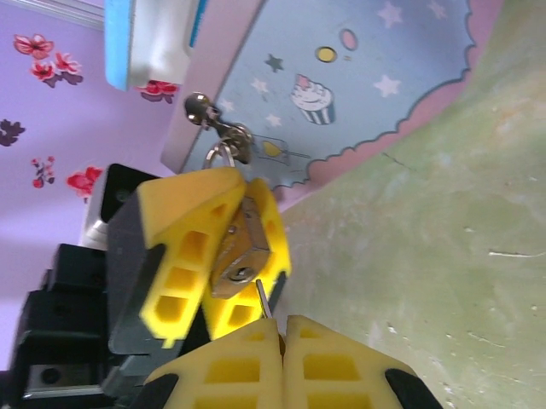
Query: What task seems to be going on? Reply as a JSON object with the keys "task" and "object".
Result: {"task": "locking or unlocking", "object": "padlock"}
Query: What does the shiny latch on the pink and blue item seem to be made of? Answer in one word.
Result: Metal
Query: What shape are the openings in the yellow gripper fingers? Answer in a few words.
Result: Roughly rectangular, with rounded corners
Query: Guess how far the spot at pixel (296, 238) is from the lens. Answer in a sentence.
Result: It's 314 millimeters away.
